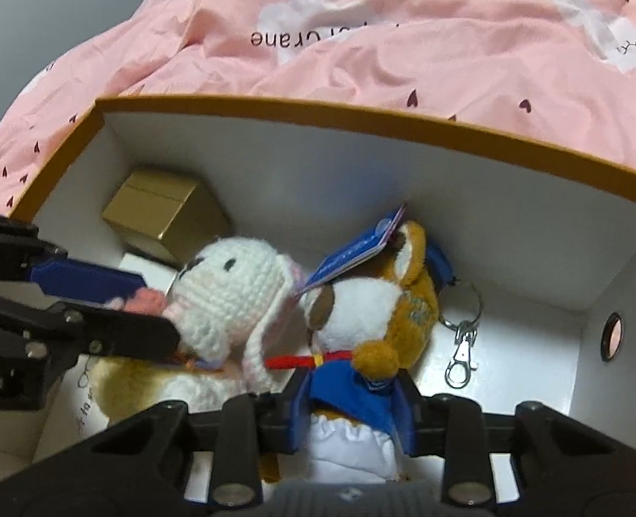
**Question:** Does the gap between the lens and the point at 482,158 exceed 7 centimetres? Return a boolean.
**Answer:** true

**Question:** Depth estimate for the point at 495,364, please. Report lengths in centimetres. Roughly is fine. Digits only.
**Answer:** 19

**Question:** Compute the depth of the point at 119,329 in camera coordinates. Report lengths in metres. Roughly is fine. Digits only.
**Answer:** 0.13

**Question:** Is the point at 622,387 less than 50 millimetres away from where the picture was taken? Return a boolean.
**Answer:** false

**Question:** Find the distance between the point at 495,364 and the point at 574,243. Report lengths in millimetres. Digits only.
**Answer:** 79

